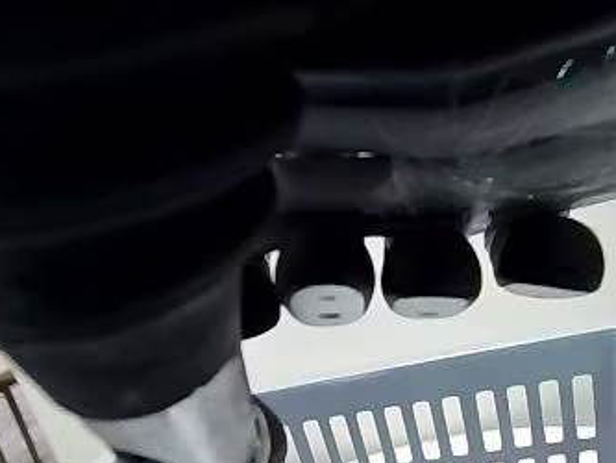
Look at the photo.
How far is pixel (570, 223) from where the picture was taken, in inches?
Depth: 4.5 in.
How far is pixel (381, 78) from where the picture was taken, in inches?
Depth: 3.0 in.
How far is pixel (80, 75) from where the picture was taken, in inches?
Depth: 2.0 in.
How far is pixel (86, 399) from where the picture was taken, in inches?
Depth: 2.7 in.
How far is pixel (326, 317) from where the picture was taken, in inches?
Depth: 4.8 in.
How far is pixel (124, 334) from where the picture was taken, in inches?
Depth: 2.4 in.
